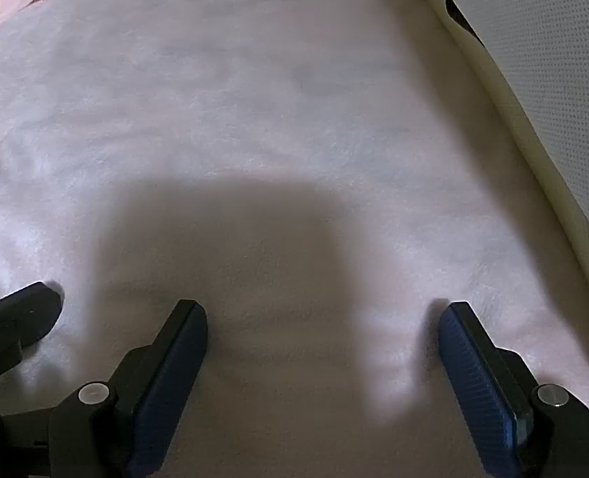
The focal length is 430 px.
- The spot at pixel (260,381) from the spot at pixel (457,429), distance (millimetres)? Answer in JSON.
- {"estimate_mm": 57}
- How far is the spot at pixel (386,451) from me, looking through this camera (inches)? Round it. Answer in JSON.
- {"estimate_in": 4}
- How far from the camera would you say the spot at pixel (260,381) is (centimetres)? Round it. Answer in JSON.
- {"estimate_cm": 12}
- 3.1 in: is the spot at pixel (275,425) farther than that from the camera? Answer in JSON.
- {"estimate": true}
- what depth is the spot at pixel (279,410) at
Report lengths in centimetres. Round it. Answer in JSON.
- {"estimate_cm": 11}
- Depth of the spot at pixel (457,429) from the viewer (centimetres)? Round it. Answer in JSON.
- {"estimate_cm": 11}
